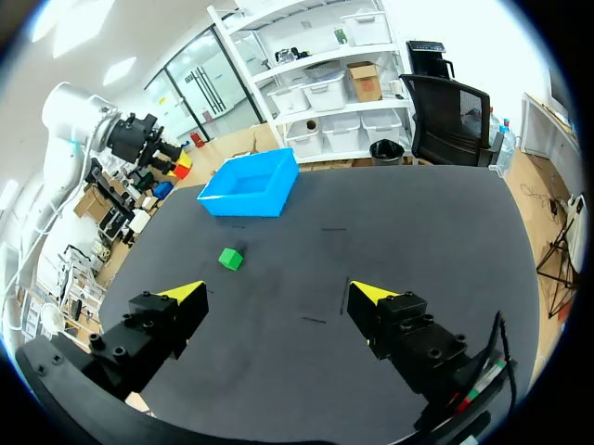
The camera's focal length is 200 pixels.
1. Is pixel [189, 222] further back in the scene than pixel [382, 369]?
yes
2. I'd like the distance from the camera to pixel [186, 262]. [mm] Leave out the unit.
432
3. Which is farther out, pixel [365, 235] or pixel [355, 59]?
pixel [355, 59]
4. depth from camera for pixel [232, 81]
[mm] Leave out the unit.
2867
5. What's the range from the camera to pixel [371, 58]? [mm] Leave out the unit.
1089
